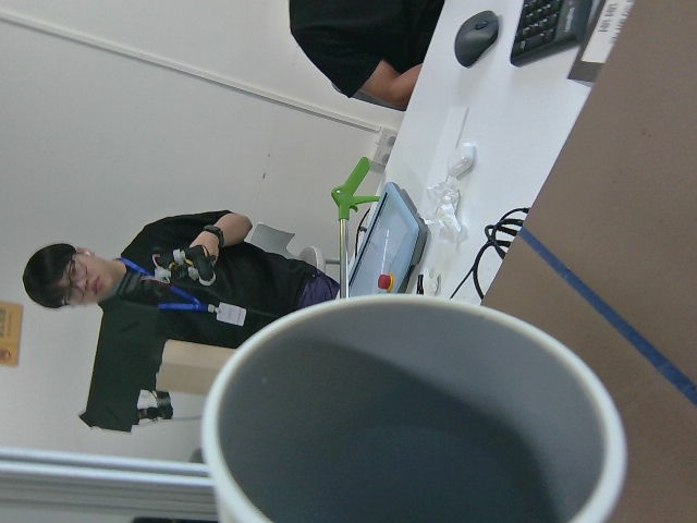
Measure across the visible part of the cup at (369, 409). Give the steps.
Real size ≈ 8.8 cm
Edges: (205, 409), (615, 409)
Size in the image = 615 - 205 = 410 px
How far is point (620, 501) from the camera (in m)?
0.335
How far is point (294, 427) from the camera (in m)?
0.144
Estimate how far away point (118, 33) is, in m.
2.022
